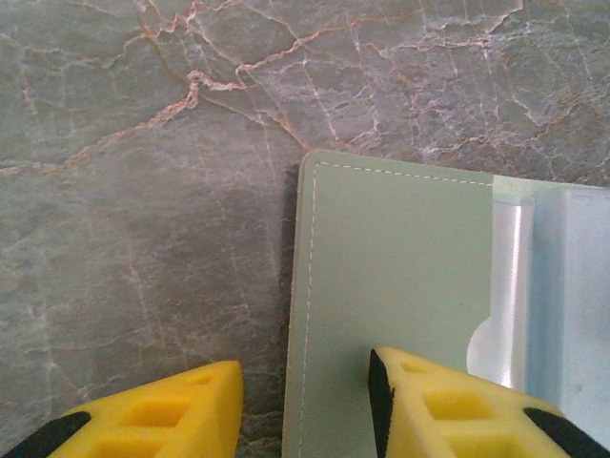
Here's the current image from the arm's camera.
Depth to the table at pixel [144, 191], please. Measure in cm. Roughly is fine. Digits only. 9
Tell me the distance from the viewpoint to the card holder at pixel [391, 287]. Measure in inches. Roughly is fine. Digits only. 4
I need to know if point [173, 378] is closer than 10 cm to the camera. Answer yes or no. yes
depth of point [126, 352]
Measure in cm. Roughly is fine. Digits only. 9
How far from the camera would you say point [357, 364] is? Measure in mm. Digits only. 99
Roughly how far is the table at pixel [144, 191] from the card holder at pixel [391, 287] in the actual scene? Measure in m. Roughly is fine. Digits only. 0.07
